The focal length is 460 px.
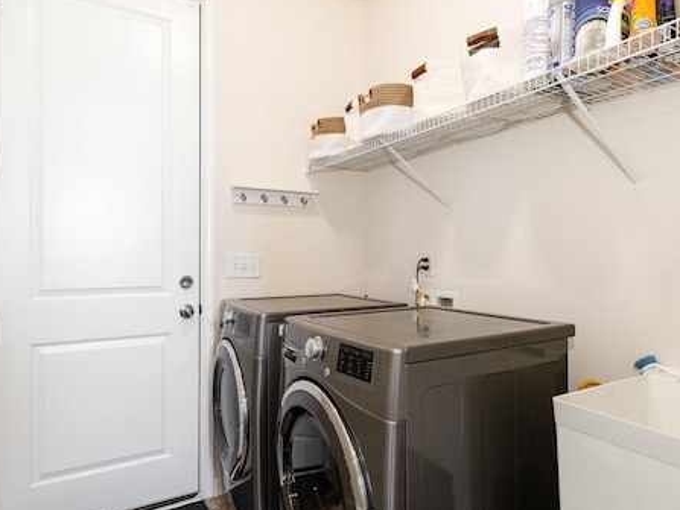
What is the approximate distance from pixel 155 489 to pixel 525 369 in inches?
70.6

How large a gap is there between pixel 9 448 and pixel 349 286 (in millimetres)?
1670

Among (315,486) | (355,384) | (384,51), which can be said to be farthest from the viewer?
(384,51)

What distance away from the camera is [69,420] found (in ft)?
6.51

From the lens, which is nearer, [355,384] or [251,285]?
[355,384]

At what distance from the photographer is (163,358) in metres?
2.17

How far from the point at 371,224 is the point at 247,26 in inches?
48.3

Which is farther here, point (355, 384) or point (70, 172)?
point (70, 172)

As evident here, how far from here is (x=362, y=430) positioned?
104cm

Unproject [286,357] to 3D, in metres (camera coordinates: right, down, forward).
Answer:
(-0.16, 0.32, 1.43)

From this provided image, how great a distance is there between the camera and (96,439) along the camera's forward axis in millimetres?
2030

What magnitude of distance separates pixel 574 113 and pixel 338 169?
54.2 inches

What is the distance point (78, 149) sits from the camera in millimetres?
2027

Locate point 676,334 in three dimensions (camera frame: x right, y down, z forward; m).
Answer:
(0.94, 0.22, 1.21)

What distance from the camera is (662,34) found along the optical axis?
0.98 m

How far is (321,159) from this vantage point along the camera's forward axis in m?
2.39

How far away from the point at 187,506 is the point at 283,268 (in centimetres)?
121

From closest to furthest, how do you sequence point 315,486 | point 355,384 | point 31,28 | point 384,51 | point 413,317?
point 355,384 < point 315,486 < point 413,317 < point 31,28 < point 384,51

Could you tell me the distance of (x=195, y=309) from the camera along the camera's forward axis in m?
2.24

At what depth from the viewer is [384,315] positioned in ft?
5.28

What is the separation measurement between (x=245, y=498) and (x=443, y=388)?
43.2 inches

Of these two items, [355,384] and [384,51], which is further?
[384,51]

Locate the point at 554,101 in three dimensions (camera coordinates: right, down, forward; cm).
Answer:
(70, -50, 144)
